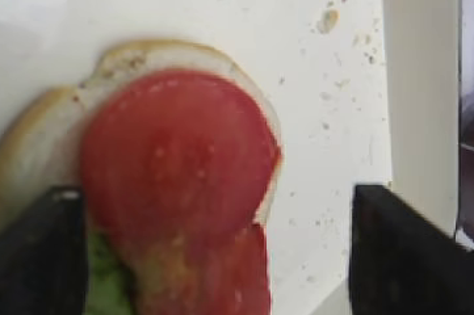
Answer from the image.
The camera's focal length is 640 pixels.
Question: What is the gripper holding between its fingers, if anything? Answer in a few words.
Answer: Nothing, it looks empty

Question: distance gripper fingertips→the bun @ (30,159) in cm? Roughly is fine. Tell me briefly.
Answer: 4 cm, roughly.

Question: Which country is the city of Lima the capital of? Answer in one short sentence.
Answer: Lima is the capital of Peru.

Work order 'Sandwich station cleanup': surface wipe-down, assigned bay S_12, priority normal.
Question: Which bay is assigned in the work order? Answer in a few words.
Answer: Bay S_12

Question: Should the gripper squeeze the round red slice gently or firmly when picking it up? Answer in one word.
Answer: Gently

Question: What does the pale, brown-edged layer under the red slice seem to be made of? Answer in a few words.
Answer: Bread

